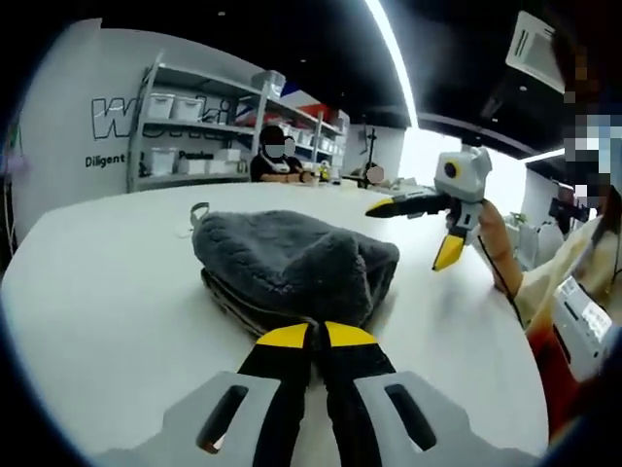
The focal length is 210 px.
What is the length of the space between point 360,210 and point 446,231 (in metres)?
0.376

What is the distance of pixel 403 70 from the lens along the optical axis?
6.689 ft

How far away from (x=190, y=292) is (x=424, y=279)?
331 mm

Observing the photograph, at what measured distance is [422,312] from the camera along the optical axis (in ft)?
0.697

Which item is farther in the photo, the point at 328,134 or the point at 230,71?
the point at 328,134

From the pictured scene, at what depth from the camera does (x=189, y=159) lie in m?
2.218

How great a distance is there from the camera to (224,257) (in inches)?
5.78

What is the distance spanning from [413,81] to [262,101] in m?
2.926

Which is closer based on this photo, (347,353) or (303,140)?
(347,353)

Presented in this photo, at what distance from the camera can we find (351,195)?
4.124ft

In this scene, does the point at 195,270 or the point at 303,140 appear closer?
the point at 195,270

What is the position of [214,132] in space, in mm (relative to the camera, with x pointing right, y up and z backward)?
(-1390, 1389, -2365)

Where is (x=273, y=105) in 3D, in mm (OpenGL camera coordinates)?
(-631, 1949, -2674)

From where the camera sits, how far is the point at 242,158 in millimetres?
2373

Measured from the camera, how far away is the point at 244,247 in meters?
0.155

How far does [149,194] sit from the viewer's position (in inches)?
23.87

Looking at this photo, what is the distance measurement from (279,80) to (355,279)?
321.0cm
